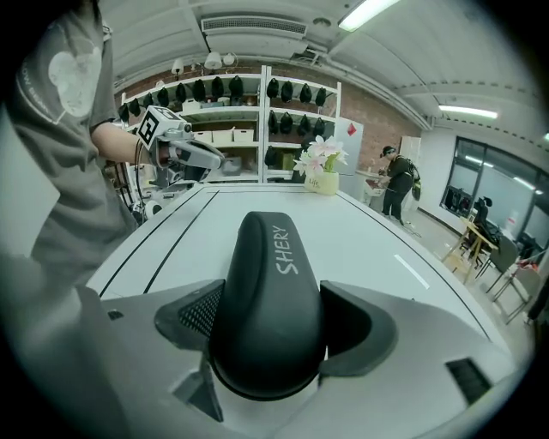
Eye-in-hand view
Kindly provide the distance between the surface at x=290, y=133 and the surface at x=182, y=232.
approximately 169.9 cm
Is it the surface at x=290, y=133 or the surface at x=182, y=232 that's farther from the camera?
the surface at x=290, y=133
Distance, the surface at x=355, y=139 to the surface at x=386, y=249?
approximately 213.7 cm
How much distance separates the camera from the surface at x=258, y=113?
approximately 129.7 cm
